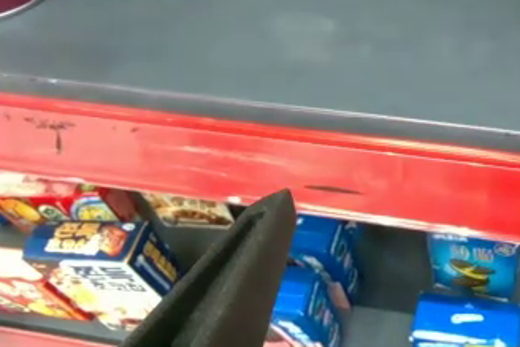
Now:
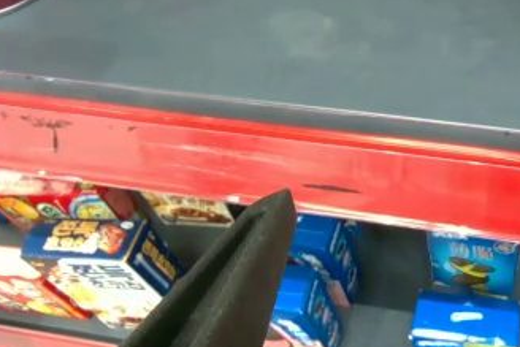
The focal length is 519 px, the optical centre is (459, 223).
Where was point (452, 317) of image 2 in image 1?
[453, 319]
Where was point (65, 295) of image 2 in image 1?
[66, 297]
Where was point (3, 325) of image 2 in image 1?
[4, 327]
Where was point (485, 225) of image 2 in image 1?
[486, 227]
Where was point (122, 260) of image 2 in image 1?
[124, 262]
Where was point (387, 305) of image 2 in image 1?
[387, 306]
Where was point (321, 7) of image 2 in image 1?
[322, 9]
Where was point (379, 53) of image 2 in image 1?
[380, 55]
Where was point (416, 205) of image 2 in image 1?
[416, 206]
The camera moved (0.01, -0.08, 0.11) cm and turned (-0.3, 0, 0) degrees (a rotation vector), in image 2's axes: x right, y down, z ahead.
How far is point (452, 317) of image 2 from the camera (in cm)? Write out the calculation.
In image 1: (453, 319)
Lens distortion: small
Without the rotation = (453, 319) rotated by (0.3, 0, 0) degrees = (453, 316)
Parallax in x = 453 − 452 = 1 px, too small to triangulate
Depth by eye ≈ 47.9 cm
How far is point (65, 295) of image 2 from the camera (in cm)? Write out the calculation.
In image 1: (66, 297)
Lens distortion: small
Without the rotation = (66, 297) rotated by (0.3, 0, 0) degrees = (66, 294)
Parallax in x = 66 − 65 = 1 px, too small to triangulate
Depth by eye ≈ 57.5 cm
